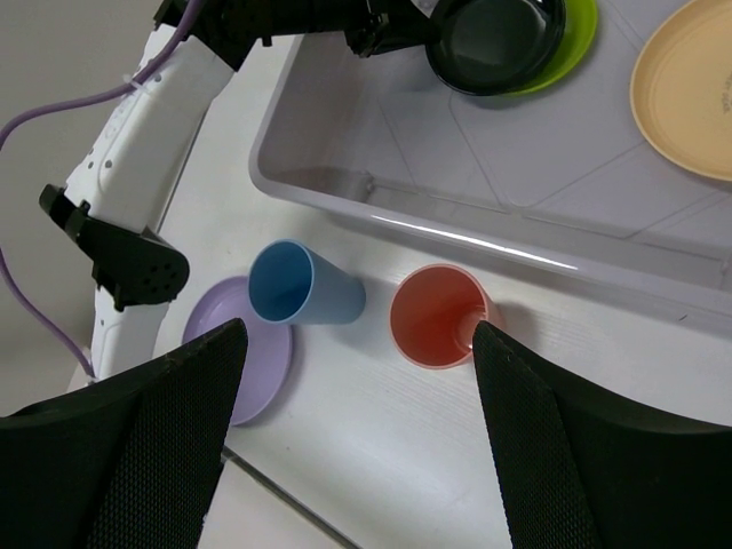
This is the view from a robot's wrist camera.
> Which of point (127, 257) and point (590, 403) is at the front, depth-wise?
Point (590, 403)
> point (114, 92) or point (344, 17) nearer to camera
Point (114, 92)
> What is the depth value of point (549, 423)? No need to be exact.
0.08 m
